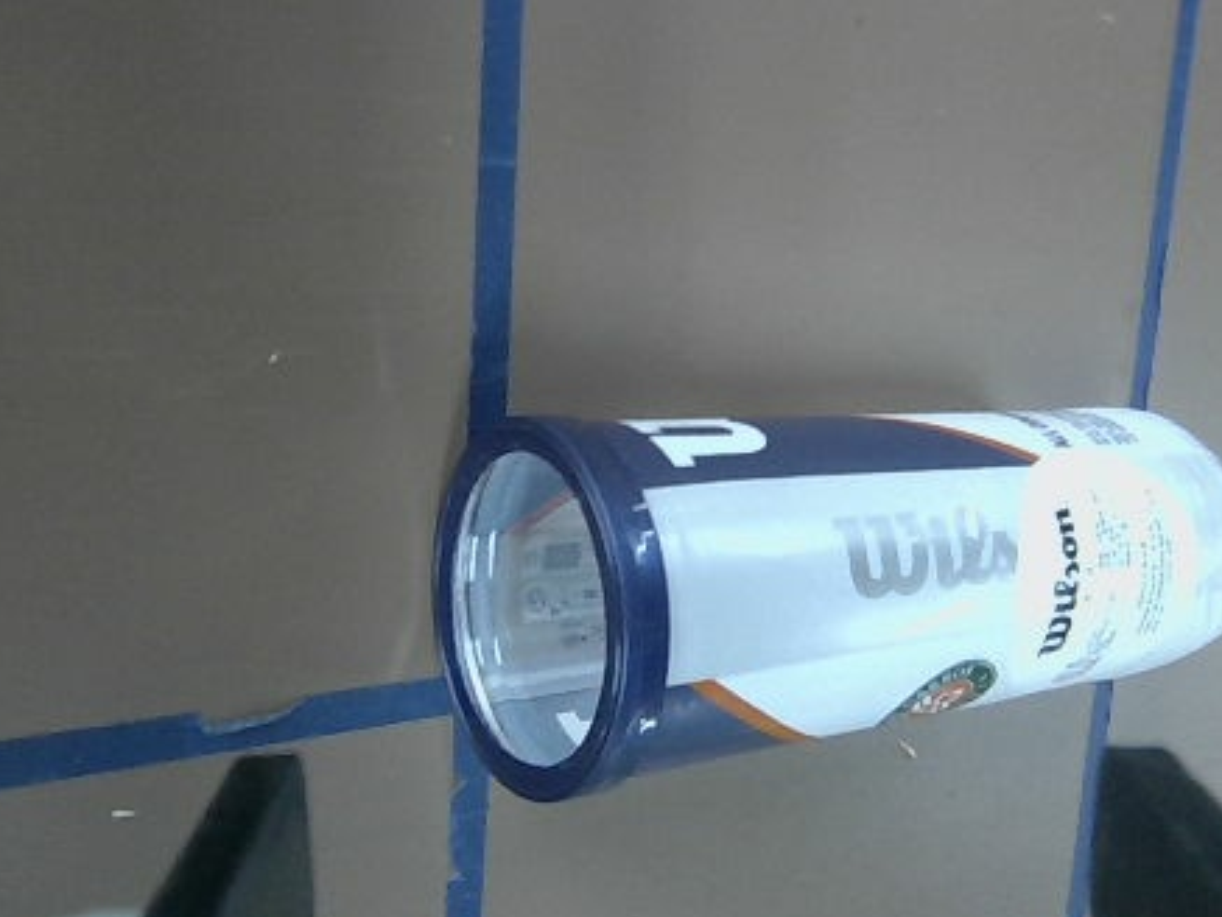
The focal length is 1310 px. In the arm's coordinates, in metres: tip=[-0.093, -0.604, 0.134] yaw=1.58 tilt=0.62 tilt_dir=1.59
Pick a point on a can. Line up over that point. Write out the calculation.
Can: at (703, 585)
Where the gripper would land: (277, 541)
Error right in the picture ≈ 0.054 m
Error up in the picture ≈ -0.001 m
Picture right, in the arm's axes = (cos(yaw), sin(yaw)) = (cos(1.58), sin(1.58)) = (-0.009, 1.000)
Picture up, in the arm's axes = (-sin(yaw), cos(yaw)) = (-1.000, -0.009)
Move = error right × picture right + error up × picture up = 0.054 × (-0.009, 1.000) + (-0.001) × (-1.000, -0.009) = (0.001, 0.054) m
Target = tip + move = (-0.093, -0.604) + (0.001, 0.054) = (-0.092, -0.550) m
Distance to move = √(0.001² + 0.054²) = 0.054 m
Lined up before moving (within 0.02 m)? 0.054 ≥ 0.02, so no
